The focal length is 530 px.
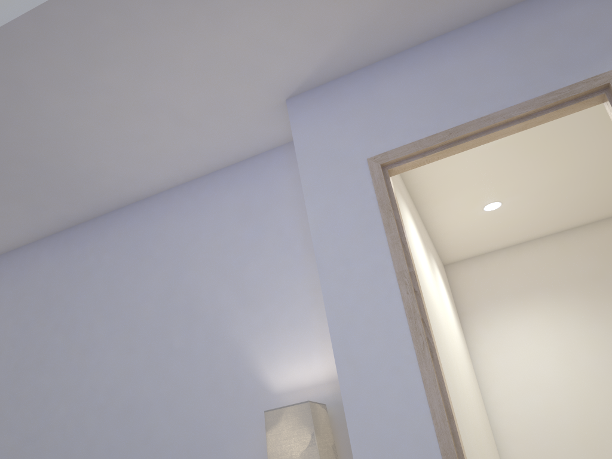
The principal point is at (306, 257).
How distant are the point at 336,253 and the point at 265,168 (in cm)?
84

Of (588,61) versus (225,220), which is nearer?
(588,61)

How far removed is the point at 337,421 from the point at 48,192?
1873mm

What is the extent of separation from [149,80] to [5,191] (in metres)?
1.10

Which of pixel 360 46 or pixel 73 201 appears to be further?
pixel 73 201

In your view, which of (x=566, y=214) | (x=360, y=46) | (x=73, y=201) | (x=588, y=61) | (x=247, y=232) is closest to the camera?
(x=588, y=61)

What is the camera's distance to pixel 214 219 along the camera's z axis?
2.72 m

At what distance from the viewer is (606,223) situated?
14.2ft

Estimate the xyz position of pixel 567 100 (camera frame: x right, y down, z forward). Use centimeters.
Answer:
(95, -57, 192)

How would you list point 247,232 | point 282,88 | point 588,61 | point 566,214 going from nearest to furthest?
point 588,61 → point 282,88 → point 247,232 → point 566,214

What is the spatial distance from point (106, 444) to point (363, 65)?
211 cm

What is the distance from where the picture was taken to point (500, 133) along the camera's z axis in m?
2.01

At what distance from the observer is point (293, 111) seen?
236 centimetres

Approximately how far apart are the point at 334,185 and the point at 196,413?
1.20 m

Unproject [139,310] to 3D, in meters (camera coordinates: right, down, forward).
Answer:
(-0.85, 0.27, 2.71)

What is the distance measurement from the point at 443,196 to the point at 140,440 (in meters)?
2.36

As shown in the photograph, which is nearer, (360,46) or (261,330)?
(360,46)

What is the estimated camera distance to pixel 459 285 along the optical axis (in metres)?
4.63

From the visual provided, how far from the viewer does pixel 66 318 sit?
2886 millimetres

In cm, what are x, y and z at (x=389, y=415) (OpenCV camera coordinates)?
(28, 53, 179)

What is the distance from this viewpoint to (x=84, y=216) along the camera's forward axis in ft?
9.88

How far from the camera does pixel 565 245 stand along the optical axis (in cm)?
441

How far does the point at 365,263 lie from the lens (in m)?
2.00
